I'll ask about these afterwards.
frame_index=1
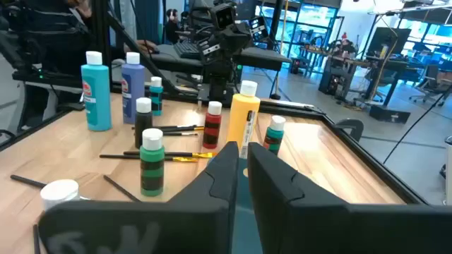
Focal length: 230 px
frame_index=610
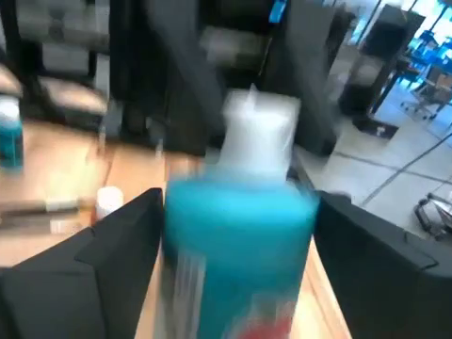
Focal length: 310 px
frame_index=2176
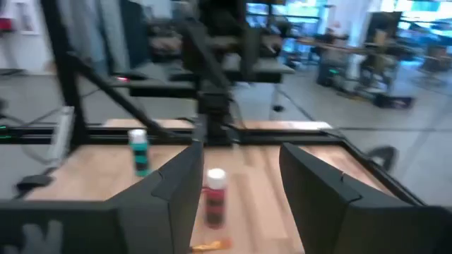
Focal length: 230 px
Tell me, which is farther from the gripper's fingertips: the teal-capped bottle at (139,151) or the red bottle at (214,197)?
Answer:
The teal-capped bottle.
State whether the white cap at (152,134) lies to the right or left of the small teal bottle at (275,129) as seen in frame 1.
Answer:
Left.
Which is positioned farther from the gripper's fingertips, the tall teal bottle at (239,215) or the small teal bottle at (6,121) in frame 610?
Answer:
The small teal bottle.
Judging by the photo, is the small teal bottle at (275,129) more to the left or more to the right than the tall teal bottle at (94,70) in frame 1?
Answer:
Right.
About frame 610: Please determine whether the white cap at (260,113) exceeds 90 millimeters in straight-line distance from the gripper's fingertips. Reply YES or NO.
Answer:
NO.
